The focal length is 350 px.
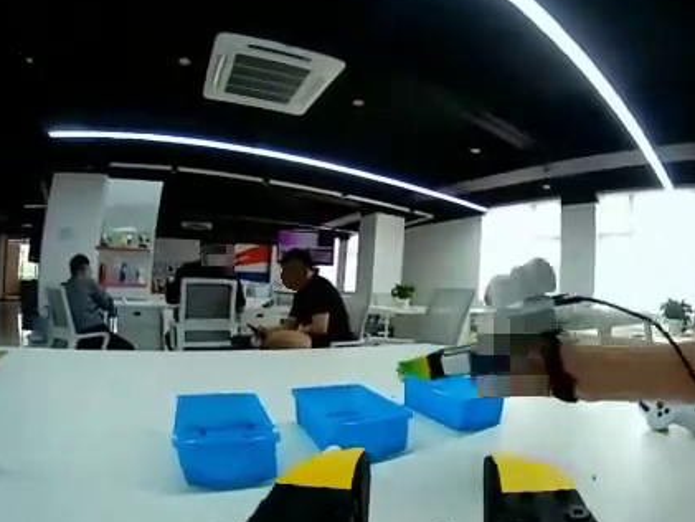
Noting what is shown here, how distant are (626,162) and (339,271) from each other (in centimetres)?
443.8

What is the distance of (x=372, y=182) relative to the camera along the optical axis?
508.4 cm

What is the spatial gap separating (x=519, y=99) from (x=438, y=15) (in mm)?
1268

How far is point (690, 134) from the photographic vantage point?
6.951 feet

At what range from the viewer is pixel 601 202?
3.935m

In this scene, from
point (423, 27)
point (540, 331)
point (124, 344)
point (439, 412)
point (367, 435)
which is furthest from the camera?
point (124, 344)

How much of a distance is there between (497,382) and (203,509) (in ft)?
1.109

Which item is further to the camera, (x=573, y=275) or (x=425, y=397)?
(x=573, y=275)

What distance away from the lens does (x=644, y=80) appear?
176.2 cm

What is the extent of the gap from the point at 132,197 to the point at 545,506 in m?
4.387

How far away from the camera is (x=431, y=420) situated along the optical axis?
52.7 cm

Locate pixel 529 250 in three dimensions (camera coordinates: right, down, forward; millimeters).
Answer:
(2625, -199, 4601)

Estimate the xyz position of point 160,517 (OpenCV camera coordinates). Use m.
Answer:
(-0.190, 0.222, 0.224)

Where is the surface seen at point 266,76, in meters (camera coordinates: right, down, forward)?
(-0.655, -1.362, 2.296)

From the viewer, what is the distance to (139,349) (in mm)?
2629

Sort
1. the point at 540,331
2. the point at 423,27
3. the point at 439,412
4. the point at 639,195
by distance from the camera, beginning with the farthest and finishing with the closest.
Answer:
the point at 639,195
the point at 423,27
the point at 439,412
the point at 540,331

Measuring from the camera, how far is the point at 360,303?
2.577 meters

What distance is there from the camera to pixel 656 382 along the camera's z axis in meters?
0.223

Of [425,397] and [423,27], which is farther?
[423,27]

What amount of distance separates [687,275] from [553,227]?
82.38 inches

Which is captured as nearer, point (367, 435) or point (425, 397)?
point (367, 435)

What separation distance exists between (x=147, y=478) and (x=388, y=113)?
3382 mm

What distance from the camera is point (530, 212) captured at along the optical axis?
465.8cm
